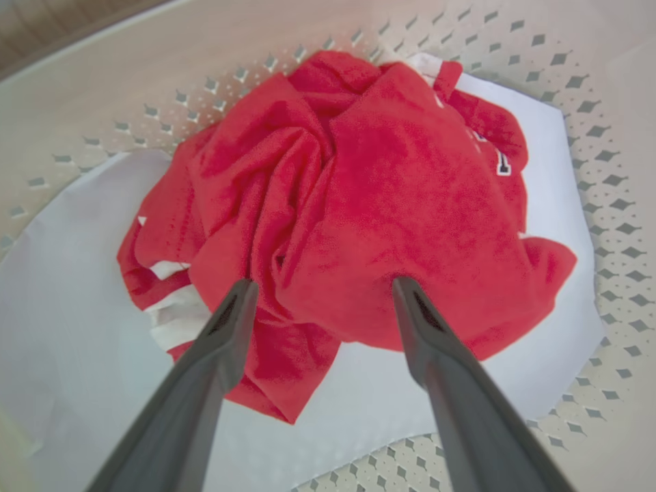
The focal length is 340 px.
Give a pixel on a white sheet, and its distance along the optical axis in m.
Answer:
[51,293], 0.138 m

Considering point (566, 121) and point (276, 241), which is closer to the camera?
point (276, 241)

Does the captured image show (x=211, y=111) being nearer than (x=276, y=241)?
No

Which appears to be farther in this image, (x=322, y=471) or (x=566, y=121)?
(x=322, y=471)

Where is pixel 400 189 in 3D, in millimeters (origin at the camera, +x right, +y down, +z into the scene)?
(24, -19, 112)

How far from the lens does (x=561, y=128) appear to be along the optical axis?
165mm

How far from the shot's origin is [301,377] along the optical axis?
0.444 feet

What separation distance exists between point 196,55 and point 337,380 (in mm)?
166

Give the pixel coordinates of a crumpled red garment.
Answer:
(392, 198)

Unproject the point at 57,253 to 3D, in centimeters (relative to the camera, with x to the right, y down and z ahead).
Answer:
(-11.9, 0.3, 14.0)

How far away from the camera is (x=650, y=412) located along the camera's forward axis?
0.451ft

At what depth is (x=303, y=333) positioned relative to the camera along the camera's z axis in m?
0.136

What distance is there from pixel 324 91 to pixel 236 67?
41 millimetres

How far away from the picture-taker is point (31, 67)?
3.67 inches

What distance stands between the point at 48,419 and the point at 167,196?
0.105m

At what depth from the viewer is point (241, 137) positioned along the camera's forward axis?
0.405ft

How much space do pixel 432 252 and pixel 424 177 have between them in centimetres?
2.5

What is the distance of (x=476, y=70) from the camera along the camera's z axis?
6.85 inches

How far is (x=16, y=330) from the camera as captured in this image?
0.126 meters
